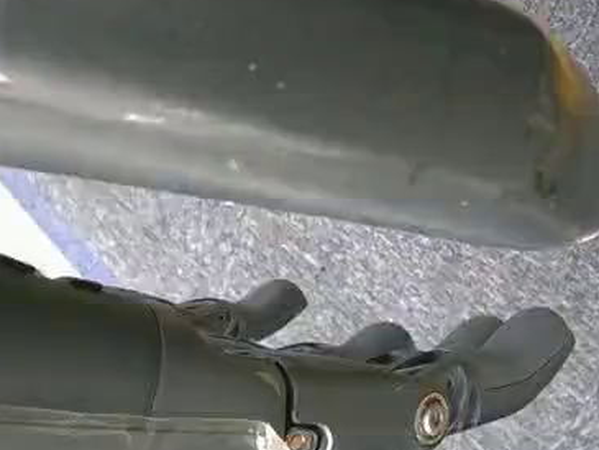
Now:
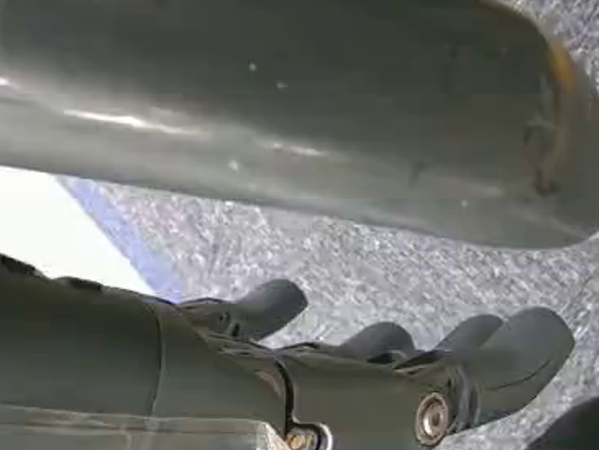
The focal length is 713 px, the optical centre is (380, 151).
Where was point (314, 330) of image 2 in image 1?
hidden
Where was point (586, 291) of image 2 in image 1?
out of view
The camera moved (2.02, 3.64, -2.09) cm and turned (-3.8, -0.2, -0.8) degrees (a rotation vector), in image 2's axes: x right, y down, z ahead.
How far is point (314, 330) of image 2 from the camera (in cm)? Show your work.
Same point in image 1: hidden, so can't triangulate
Estimated depth ≈ 112.8 cm
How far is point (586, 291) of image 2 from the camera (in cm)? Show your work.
Same point in image 1: out of view, so can't triangulate
Estimated depth ≈ 76.6 cm
